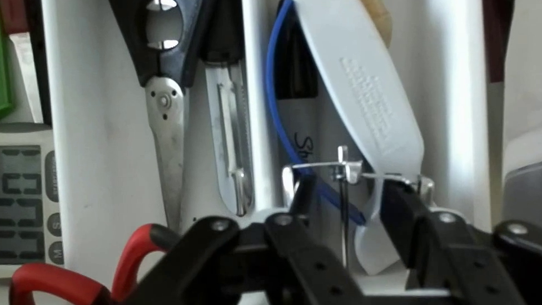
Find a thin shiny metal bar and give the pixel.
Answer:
(317, 165)
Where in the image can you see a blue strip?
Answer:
(271, 88)
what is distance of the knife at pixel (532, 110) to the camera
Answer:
18.6 cm
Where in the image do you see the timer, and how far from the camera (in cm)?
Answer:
(13, 205), 21.6 cm
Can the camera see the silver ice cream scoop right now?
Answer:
no
